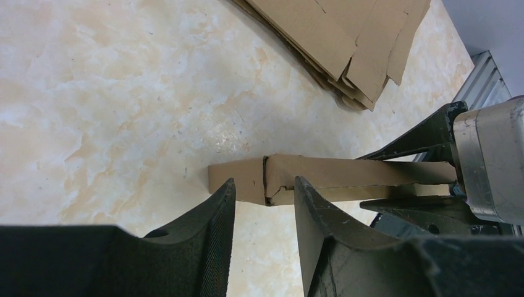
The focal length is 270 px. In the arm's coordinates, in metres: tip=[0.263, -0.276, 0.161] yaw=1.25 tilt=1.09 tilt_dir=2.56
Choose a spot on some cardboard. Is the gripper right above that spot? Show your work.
Cardboard: pixel (346, 179)
Going straight down, the gripper lands at: (256, 183)
Error right in the picture ≈ 0.059 m
Error up in the picture ≈ 0.003 m
Picture right, in the arm's axes = (cos(yaw), sin(yaw)) = (cos(1.25), sin(1.25)) = (0.315, 0.949)
Picture up, in the arm's axes = (-sin(yaw), cos(yaw)) = (-0.949, 0.315)
Move = error right × picture right + error up × picture up = 0.059 × (0.315, 0.949) + 0.003 × (-0.949, 0.315) = (0.016, 0.057) m
Goal = tip + move = (0.263, -0.276) + (0.016, 0.057) = (0.279, -0.219) m
Distance to move = √(0.016² + 0.057²) = 0.059 m
Lined up (within 0.02 m)? 0.059 ≥ 0.02, so no
